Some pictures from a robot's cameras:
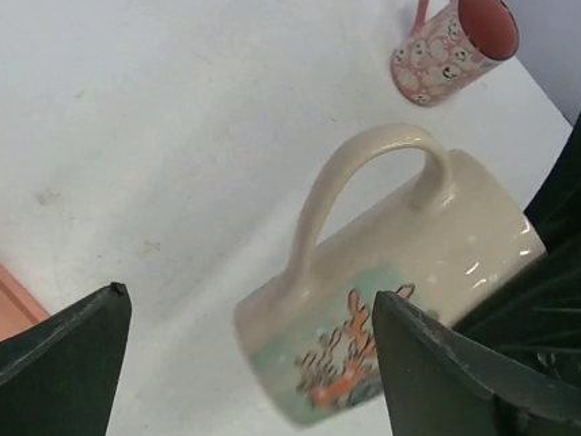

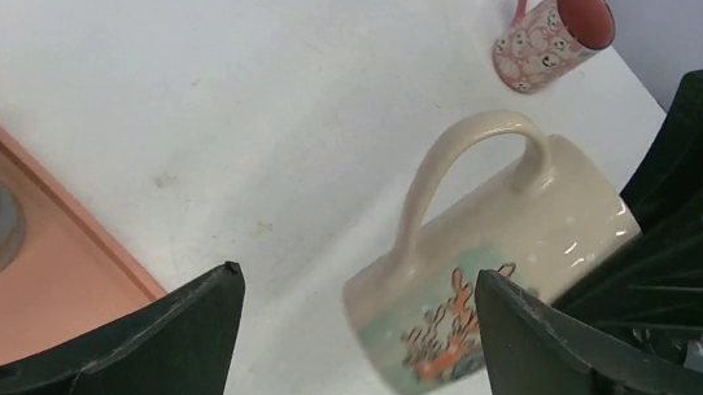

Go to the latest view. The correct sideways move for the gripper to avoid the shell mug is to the left.
